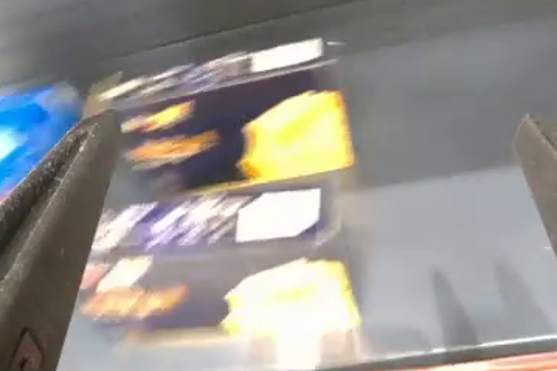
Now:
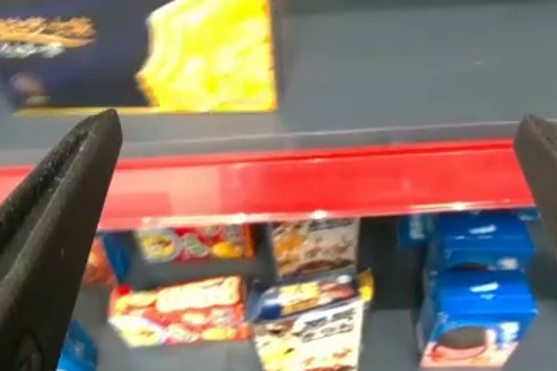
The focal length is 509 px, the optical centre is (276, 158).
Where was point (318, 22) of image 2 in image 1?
[386, 195]
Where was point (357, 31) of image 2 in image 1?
[425, 205]
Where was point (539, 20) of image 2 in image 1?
out of view
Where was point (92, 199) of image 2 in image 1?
on the gripper
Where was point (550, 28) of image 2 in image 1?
out of view
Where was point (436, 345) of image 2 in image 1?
out of view
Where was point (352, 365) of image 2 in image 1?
out of view
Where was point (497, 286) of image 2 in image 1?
out of view
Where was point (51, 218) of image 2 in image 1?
on the gripper
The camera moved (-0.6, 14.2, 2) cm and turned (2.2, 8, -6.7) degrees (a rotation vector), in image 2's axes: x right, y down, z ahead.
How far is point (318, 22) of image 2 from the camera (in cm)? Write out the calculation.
In image 1: (386, 195)
Lens distortion: small
Corrected for the turn = (386, 195) rotated by (-2.2, -8, 6.7) degrees = (308, 222)
Shift in y = 222 - 22 = 200 px
Pixels from centre = 222 - 158 = 64 px
Depth = (focal length · move down - pixels from centre · move ahead) / shift = (509 · 14.2 - 64 · 2) / 200 = (7227.8 - 128) / 200 = 7099.8 / 200 = 35.5 cm
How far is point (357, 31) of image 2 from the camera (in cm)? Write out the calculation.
In image 1: (425, 205)
Lens distortion: small
Corrected for the turn = (425, 205) rotated by (-2.2, -8, 6.7) degrees = (344, 236)
Shift in y = 236 - 31 = 205 px
Pixels from centre = 236 - 158 = 78 px
Depth = (focal length · move down - pixels from centre · move ahead) / shift = (509 · 14.2 - 78 · 2) / 205 = (7227.8 - 156) / 205 = 7071.8 / 205 = 34.5 cm
